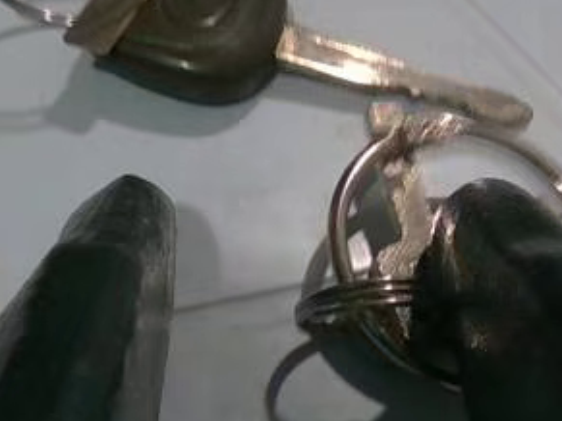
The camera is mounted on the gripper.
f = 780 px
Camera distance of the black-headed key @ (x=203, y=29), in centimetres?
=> 12.6
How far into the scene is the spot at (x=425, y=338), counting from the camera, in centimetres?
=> 10.4
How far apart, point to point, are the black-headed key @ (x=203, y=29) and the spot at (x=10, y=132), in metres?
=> 0.035
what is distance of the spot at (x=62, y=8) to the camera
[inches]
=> 5.5
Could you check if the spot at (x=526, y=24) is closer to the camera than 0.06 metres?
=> no
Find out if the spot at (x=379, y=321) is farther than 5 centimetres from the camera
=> yes
